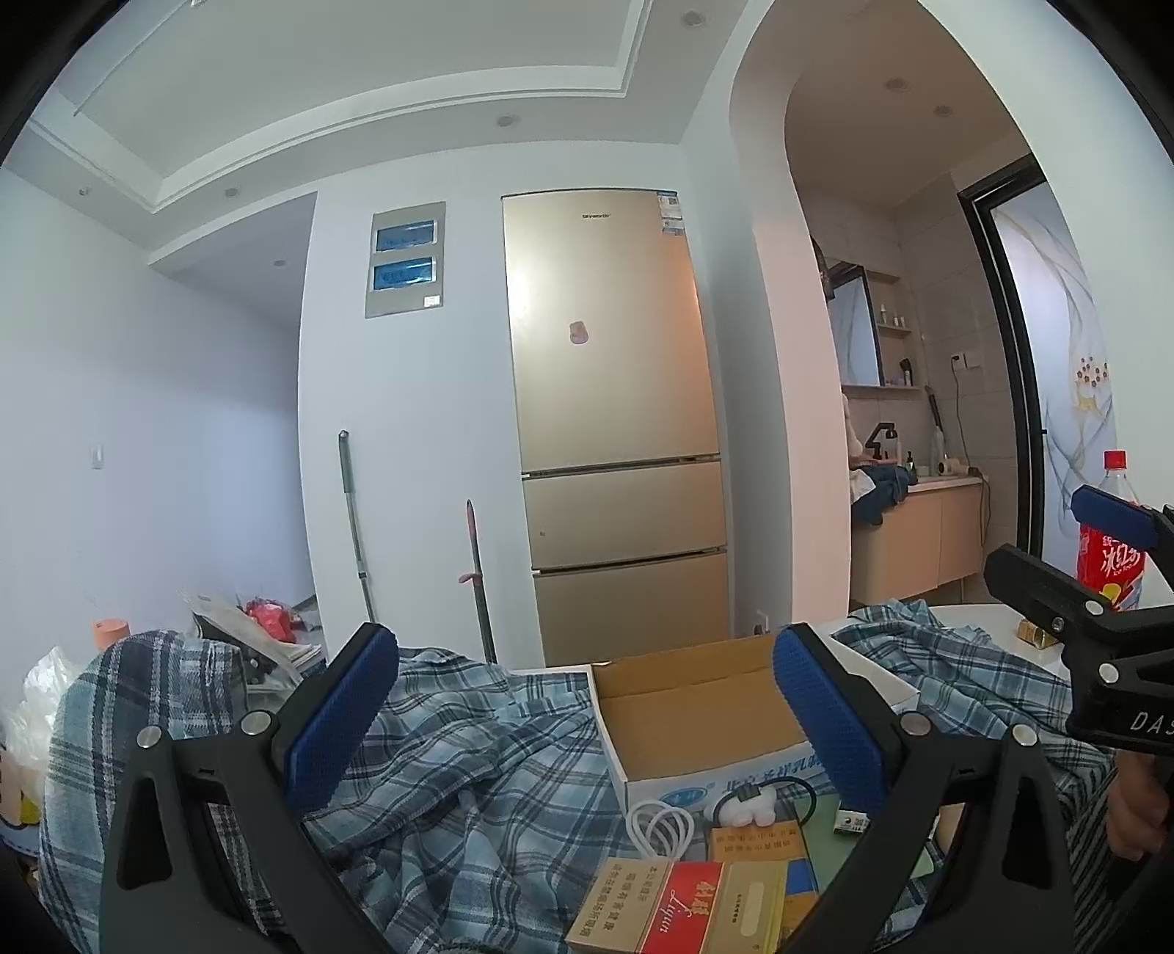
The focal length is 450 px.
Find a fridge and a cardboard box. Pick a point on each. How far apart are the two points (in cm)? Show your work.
Fridge: pixel (617, 425), depth ≈ 112.7 cm
Cardboard box: pixel (695, 723), depth ≈ 34.2 cm
Difference in the image plane ≈ 36.9 cm
Depth difference = 112.7 - 34.2 = 78.5 cm
Distance = sqrt(difference in the image plane^2 + depth difference^2) = sqrt(36.9^2 + 78.5^2) = 86.7 cm
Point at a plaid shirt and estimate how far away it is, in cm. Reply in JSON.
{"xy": [470, 823], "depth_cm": 21.3}
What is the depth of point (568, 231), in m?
1.092
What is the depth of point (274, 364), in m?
2.876
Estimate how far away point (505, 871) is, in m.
0.177
